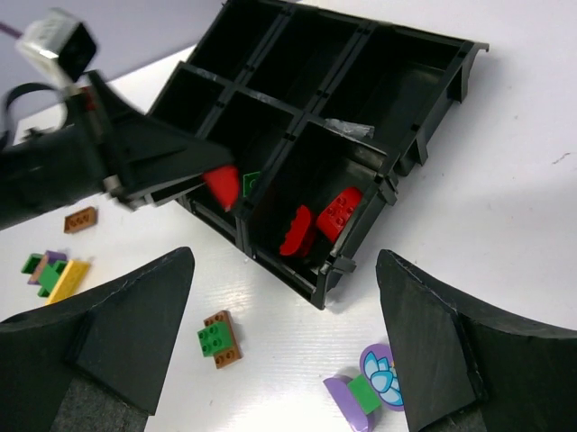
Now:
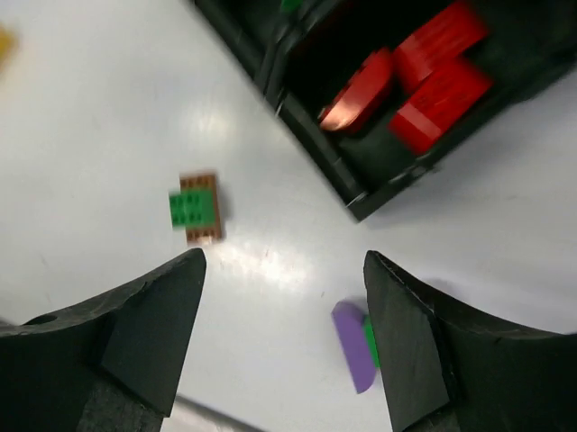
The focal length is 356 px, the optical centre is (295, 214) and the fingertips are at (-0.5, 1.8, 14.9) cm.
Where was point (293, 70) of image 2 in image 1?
[254, 230]
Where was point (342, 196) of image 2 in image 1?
[305, 296]
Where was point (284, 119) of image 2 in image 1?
[259, 262]
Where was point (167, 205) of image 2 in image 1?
[197, 341]
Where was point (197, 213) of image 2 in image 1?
[218, 339]
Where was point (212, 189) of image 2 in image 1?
[226, 321]
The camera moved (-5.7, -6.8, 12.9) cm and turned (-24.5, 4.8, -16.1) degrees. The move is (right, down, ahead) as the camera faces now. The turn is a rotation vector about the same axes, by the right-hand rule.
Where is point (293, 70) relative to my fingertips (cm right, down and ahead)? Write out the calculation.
Match in image 1: (254, 230)
Lens distortion: small
Corrected for the turn = (254, 230) rotated by (24.5, -4.8, 16.1) degrees = (238, 53)
Disparity in x = 238 - 293 = -55 px
Pixels from centre = 238 - 295 = -57 px
Depth = (focal length * move right - pixels from centre * move ahead) / disparity = (356 * (-5.7) - (-57) * 12.9) / (-55) = (-2029.2 - (-735.3)) / (-55) = -1293.9 / (-55) = 23.5 cm
Right of the camera = (x - centre x) * depth / focal length = (293 - 295) * 23.5 / 356 = -0.1 cm
Down from the camera = (y - centre y) * depth / focal length = (70 - 214) * 23.5 / 356 = -9.5 cm
Offset = (right, down, depth) - fingertips = (-0.1, -9.5, 23.5) - (-0.5, 1.8, 14.9) = (0.4, -11.3, 8.6) cm
Would closing now pinch that exact spot? no
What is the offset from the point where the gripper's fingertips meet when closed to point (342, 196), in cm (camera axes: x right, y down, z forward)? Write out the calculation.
Match in image 1: (305, 296)
Lens distortion: small
Corrected for the turn = (305, 296) rotated by (24.5, -4.8, 16.1) degrees = (274, 139)
Disparity in x = 274 - 342 = -68 px
Pixels from centre = 274 - 295 = -21 px
Depth = (focal length * move right - pixels from centre * move ahead) / disparity = (356 * (-5.7) - (-21) * 12.9) / (-68) = (-2029.2 - (-270.9)) / (-68) = -1758.3 / (-68) = 25.9 cm
Right of the camera = (x - centre x) * depth / focal length = (342 - 295) * 25.9 / 356 = 3.4 cm
Down from the camera = (y - centre y) * depth / focal length = (196 - 214) * 25.9 / 356 = -1.3 cm
Offset = (right, down, depth) - fingertips = (3.4, -1.3, 25.9) - (-0.5, 1.8, 14.9) = (3.9, -3.1, 11.0) cm
Would closing now pinch that exact spot? no
